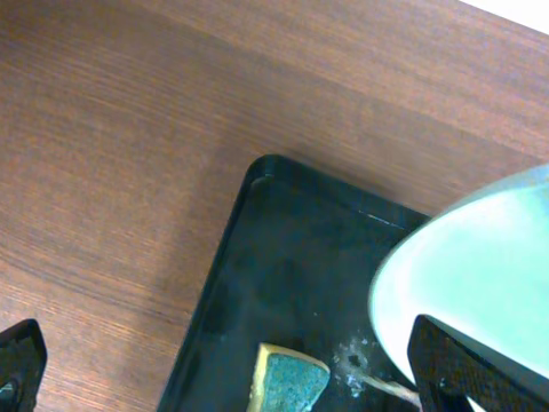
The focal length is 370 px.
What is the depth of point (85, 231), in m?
0.318
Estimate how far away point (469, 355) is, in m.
0.073
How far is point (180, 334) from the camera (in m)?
0.310
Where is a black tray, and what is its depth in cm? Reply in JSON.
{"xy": [313, 230], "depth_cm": 33.5}
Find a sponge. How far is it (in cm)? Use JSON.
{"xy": [291, 373], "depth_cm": 28.3}
